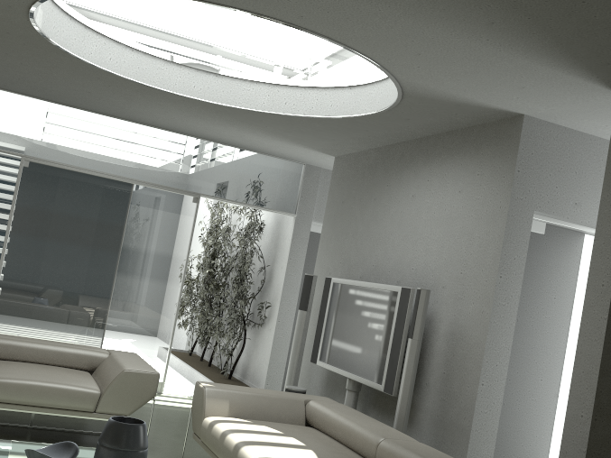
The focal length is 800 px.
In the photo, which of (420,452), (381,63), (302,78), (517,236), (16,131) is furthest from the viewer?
(16,131)

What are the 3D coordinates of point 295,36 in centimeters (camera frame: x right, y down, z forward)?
(-7, -129, 538)

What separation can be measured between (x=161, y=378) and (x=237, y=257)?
210cm

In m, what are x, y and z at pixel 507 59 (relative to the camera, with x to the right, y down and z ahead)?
(1.06, -0.89, 4.21)

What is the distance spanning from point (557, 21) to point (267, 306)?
596 cm

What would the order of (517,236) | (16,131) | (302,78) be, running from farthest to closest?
(16,131) > (302,78) > (517,236)

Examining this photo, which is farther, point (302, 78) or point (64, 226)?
point (64, 226)

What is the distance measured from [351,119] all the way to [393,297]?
1.45 m

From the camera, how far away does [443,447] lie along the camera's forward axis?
5.29m

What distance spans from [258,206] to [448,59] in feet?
14.8

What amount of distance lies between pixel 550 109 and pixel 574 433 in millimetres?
1997

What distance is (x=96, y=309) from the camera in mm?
8059

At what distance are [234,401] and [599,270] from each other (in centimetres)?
249

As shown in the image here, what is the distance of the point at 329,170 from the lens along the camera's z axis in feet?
29.7

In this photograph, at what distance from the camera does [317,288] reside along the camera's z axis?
7.88 m

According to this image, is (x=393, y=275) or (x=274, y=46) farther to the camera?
(x=393, y=275)

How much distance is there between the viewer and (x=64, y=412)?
5339 millimetres

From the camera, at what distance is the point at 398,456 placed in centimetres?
423

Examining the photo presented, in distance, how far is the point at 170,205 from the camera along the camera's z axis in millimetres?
8333

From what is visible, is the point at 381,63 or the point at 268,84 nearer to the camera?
the point at 381,63

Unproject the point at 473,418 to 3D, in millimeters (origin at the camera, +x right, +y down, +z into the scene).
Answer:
(1069, 1210, 5049)

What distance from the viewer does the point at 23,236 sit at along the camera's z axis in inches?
308

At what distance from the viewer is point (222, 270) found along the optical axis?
1043 centimetres
